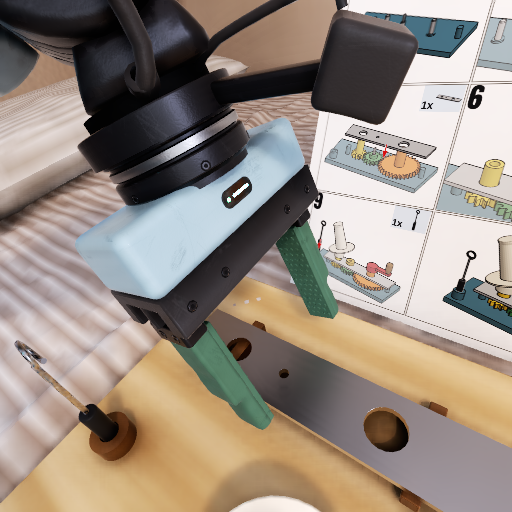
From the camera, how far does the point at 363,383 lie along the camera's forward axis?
219 mm

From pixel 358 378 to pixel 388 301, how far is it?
82 mm

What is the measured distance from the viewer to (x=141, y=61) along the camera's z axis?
0.326 ft

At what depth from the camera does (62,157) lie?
60.6 cm

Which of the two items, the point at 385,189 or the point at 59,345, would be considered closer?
the point at 385,189

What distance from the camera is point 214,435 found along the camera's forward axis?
8.97 inches

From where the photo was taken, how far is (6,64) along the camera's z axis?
119 millimetres

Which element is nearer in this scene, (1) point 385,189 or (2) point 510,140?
(2) point 510,140

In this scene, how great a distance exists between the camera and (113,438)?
0.738 feet

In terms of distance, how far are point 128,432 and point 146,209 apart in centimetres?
18.4

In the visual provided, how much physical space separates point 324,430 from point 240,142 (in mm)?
175

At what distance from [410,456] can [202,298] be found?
15.4cm

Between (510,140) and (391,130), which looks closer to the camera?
(510,140)

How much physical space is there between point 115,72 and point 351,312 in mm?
254

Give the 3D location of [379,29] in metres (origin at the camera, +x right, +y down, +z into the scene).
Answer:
(0.032, -0.059, 0.085)

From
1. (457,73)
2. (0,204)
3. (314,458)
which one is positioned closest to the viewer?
(314,458)

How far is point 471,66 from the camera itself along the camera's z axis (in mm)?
221

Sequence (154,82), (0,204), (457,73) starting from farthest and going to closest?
(0,204) → (457,73) → (154,82)

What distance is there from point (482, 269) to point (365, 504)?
0.172 m

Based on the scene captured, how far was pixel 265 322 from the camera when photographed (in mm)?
295

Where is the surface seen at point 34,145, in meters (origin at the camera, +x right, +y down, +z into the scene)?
(-0.389, -0.194, 0.574)

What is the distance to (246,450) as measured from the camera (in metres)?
0.217

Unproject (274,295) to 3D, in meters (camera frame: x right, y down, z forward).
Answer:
(0.018, 0.038, 0.317)
